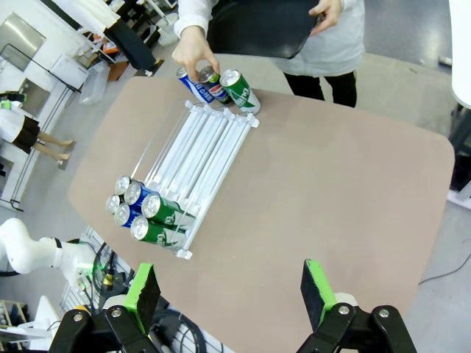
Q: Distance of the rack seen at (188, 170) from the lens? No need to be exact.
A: Depth: 70 cm.
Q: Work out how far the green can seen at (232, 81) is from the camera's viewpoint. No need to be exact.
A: About 57 cm.
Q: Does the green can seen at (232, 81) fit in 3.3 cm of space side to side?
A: nope
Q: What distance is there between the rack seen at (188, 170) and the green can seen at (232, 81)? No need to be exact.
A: I get 26 cm.
